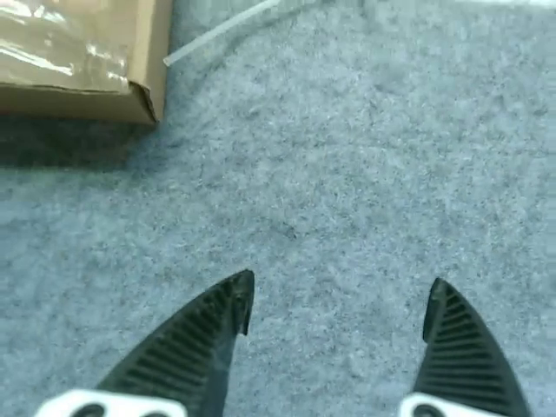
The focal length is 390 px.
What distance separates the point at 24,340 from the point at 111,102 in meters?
0.104

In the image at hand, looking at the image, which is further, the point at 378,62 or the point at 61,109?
the point at 378,62

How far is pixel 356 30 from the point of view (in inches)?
7.62

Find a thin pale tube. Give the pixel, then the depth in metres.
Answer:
(221, 30), 0.186 metres

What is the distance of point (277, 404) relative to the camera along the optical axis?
6.73 inches

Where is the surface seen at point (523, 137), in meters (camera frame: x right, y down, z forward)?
(0.118, -0.036, 0.197)

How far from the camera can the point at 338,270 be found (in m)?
0.179

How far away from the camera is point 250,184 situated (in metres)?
0.179

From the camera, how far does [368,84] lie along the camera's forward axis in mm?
191

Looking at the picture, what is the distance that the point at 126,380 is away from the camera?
8.0 centimetres

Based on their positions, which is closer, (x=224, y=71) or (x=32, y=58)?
(x=32, y=58)

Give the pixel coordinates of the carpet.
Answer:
[347,175]

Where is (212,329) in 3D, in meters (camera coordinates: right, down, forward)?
(-0.019, 0.030, 0.098)

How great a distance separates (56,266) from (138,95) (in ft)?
0.266

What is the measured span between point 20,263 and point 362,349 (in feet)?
0.498

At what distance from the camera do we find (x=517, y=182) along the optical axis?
0.194 meters

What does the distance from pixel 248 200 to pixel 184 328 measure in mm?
89

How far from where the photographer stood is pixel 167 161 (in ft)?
0.578
